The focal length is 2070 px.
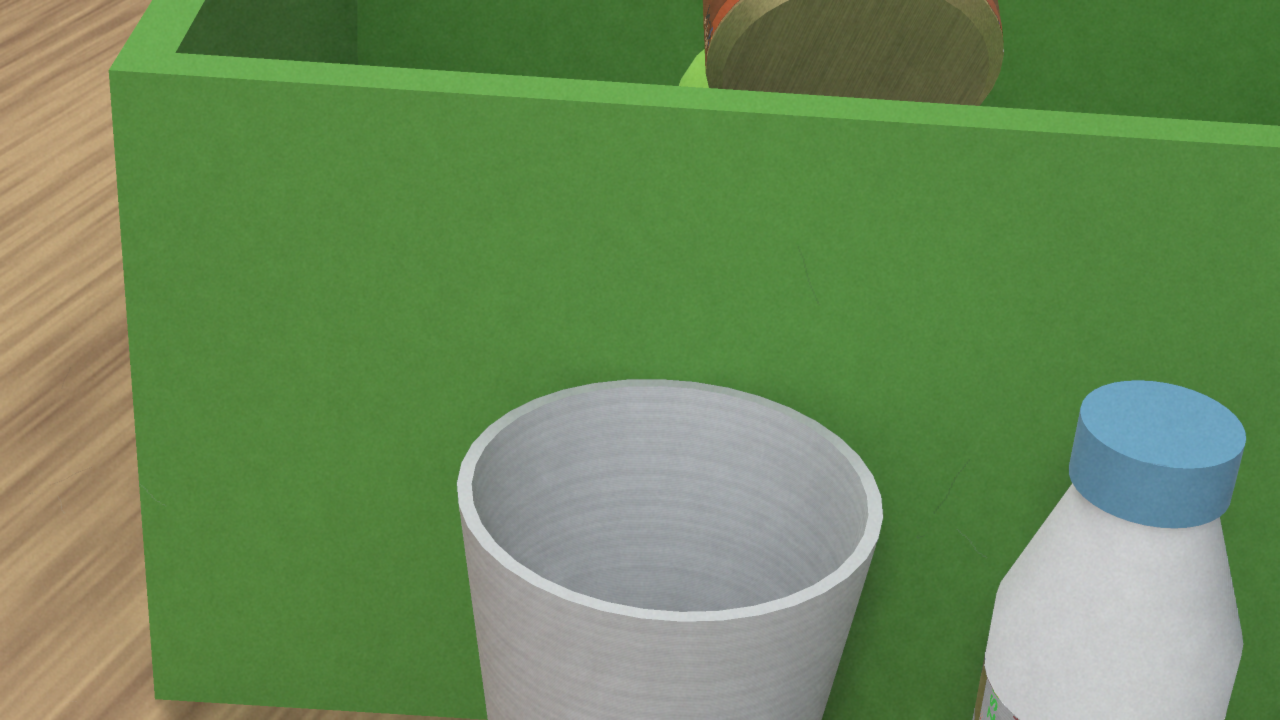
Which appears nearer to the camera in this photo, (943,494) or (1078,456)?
(1078,456)

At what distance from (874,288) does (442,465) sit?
0.109 meters

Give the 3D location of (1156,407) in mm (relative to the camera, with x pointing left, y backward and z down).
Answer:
(-96, -385, 9)

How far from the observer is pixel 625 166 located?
443 millimetres

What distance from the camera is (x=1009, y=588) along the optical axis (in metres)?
0.401

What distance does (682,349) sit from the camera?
1.527 ft

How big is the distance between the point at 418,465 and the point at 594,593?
2.00 inches

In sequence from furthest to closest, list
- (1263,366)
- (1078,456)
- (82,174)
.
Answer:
(82,174) > (1263,366) > (1078,456)

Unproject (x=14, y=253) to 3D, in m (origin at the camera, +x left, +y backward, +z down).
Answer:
(0.216, -0.715, -0.037)

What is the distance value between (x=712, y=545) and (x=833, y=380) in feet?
0.158

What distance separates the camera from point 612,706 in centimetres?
40.9

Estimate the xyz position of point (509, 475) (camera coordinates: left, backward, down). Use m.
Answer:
(0.029, -0.453, 0.025)

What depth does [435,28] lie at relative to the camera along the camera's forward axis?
2.409ft

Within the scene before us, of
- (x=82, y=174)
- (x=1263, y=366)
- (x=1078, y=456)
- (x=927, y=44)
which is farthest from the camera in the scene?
(x=82, y=174)

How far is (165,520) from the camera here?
0.492 metres

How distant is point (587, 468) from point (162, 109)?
12.2 cm

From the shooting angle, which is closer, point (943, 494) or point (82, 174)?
point (943, 494)

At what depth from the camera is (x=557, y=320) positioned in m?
0.462

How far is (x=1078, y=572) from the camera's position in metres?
0.384

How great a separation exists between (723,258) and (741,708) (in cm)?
10.1

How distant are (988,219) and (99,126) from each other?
0.464 m

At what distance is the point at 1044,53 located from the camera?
28.91 inches
